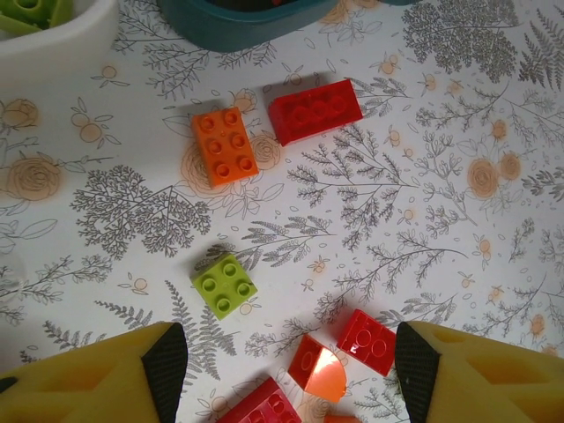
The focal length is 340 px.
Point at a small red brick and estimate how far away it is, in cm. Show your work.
Position in the image: (370, 333)
Endpoints: (359, 361), (382, 324)
Size in pixels = √((382 - 359)² + (361 - 324)²) = 44 px
Real size ≈ 3.2 cm
Distance = focal length · real size / size in pixels = 340 · 3.2 / 44 = 24.7 cm
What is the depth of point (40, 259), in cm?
20.5
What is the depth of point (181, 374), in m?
0.091
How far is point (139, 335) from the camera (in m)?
0.083
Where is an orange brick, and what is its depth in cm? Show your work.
Position in the image: (225, 145)
Endpoints: (213, 112), (235, 181)
Size in pixels = √((235 - 213)² + (181 - 112)²) = 72 px
Real size ≈ 4.7 cm
Distance = focal length · real size / size in pixels = 340 · 4.7 / 72 = 22.2 cm
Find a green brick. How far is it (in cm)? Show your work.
Position in the image: (225, 284)
Endpoints: (204, 300), (245, 271)
Size in pixels = √((245 - 204)² + (300 - 271)²) = 50 px
Real size ≈ 3.2 cm
Distance = focal length · real size / size in pixels = 340 · 3.2 / 50 = 21.8 cm
